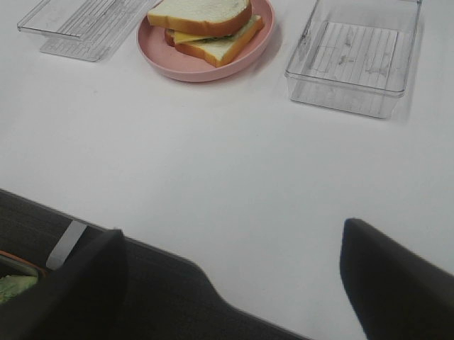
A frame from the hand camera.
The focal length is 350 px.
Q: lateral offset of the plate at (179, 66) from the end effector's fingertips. Probably 6.1 centimeters to the left.
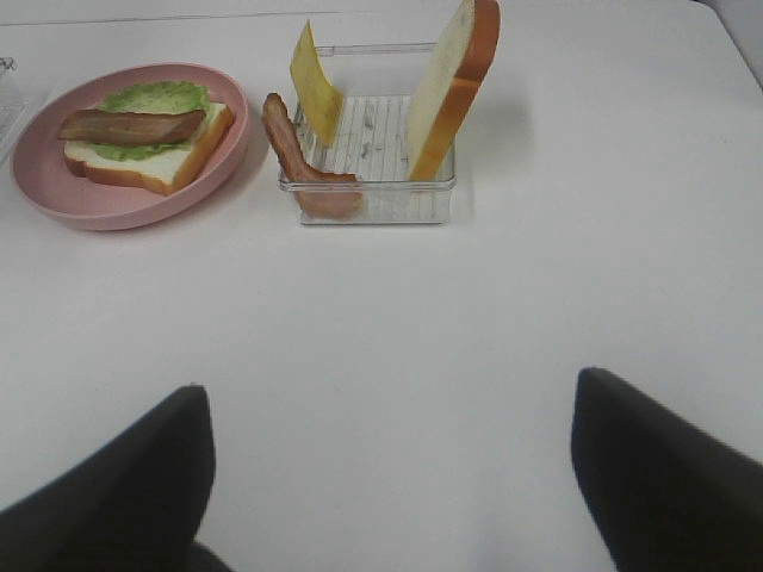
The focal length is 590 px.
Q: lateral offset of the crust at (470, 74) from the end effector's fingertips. Probably 6.8 centimeters to the right.
